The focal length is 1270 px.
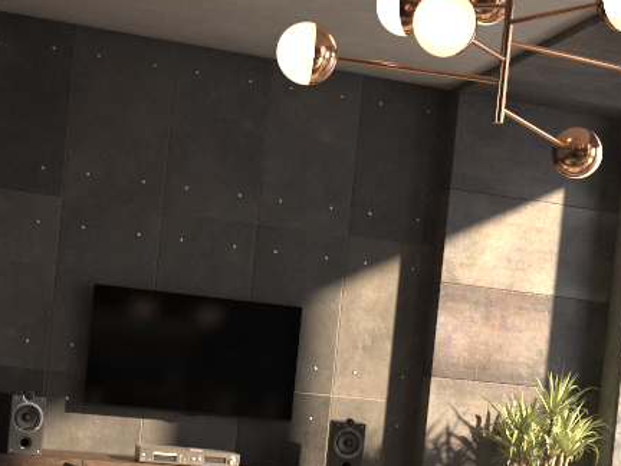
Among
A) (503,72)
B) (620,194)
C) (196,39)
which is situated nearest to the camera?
(503,72)

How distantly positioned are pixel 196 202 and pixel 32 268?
105cm

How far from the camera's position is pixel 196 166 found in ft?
26.0

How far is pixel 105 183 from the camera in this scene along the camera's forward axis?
7.78 m

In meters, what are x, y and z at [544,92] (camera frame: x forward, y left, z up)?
(7.90, -1.44, 0.86)

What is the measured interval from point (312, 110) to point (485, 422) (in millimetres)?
2253

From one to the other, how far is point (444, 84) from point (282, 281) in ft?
5.33

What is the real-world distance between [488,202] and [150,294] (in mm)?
2211

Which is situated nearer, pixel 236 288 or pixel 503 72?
pixel 503 72

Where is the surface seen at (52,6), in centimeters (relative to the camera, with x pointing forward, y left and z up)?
(748, 143, 125)

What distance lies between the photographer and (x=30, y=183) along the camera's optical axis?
302 inches

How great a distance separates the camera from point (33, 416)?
7132 millimetres

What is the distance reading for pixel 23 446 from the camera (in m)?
7.09

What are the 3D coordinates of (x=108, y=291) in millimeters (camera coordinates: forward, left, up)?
(7654, 1192, -352)

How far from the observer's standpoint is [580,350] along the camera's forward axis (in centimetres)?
824

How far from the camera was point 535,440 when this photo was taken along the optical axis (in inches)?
310

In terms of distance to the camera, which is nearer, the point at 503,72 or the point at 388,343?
the point at 503,72

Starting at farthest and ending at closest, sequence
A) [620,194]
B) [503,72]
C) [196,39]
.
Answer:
[620,194], [196,39], [503,72]

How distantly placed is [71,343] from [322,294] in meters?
1.57

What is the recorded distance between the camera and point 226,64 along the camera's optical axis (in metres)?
8.01

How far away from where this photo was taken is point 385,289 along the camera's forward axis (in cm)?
815

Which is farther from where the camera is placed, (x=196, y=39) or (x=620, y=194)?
(x=620, y=194)

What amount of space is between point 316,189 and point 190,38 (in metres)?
1.17
